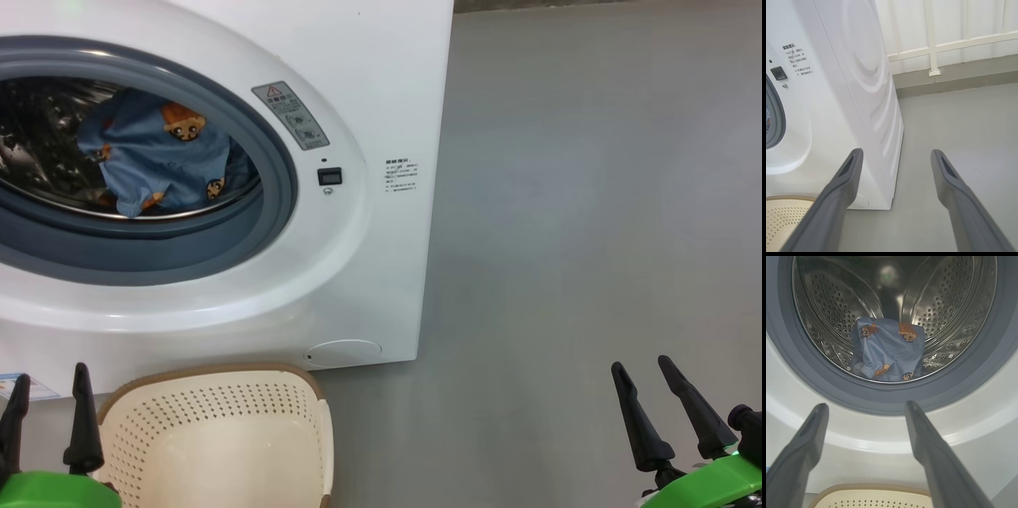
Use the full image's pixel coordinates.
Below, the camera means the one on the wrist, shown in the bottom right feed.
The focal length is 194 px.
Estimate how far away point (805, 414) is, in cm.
33.8
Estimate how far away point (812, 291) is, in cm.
59.1
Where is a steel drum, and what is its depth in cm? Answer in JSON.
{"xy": [935, 294], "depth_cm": 56.6}
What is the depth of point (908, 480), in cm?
40.9
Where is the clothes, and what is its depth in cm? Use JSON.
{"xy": [888, 349], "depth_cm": 39.4}
